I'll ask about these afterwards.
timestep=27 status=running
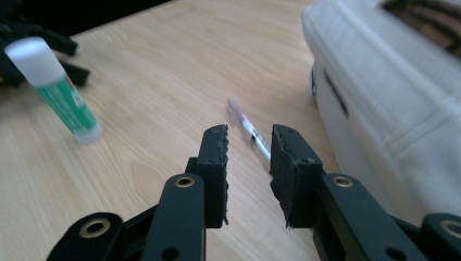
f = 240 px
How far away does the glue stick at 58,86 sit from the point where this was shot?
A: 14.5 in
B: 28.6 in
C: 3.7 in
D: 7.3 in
D

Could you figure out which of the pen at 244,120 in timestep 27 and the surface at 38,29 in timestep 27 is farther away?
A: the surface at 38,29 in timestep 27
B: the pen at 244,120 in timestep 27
A

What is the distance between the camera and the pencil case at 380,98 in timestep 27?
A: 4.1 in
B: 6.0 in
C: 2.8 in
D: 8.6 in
A

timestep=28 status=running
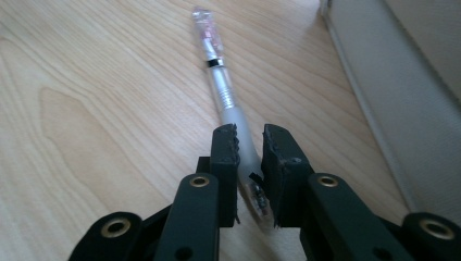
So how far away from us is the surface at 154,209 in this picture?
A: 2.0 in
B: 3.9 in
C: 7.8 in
B

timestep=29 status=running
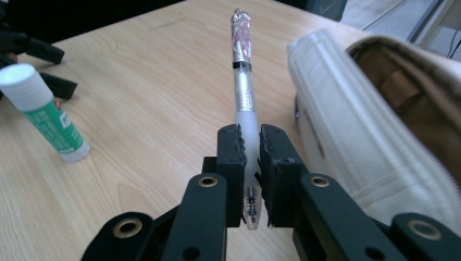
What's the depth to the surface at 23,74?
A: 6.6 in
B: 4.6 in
A

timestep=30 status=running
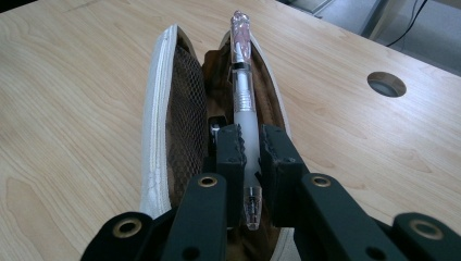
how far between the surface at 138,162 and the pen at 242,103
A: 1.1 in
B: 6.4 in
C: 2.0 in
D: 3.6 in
B

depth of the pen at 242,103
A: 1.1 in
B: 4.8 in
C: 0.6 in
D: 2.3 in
B

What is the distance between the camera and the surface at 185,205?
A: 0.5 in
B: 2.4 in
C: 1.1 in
B

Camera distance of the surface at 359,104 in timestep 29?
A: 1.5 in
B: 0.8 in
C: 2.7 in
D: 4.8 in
D

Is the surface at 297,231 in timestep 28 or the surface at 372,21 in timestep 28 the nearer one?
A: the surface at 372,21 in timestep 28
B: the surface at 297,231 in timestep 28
B

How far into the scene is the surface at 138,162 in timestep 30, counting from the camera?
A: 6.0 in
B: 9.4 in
B

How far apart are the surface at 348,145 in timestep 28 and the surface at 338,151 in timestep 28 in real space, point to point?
0.3 in

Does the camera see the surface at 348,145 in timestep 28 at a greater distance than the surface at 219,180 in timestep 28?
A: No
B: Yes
B

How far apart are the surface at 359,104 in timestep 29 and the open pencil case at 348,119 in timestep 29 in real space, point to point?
0.3 in

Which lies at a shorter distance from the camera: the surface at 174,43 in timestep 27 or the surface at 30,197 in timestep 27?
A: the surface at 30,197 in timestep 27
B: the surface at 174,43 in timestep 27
A

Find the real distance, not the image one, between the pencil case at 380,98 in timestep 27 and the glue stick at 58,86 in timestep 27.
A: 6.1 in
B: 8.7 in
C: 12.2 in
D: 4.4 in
B

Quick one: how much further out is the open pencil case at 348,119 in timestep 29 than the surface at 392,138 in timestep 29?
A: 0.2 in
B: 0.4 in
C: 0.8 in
C

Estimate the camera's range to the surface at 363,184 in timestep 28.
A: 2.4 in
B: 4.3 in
B

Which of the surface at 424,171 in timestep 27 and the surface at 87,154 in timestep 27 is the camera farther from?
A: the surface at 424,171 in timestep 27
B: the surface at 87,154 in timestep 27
B

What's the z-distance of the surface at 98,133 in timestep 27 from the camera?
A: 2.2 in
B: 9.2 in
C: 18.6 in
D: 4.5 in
B

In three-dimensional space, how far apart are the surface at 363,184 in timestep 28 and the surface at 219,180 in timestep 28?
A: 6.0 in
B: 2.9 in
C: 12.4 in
B

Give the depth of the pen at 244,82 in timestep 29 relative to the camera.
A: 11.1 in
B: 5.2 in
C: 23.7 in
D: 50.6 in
B

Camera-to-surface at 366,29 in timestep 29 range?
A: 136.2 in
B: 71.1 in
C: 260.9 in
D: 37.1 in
B

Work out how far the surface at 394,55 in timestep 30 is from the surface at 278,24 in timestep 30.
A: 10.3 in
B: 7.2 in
B

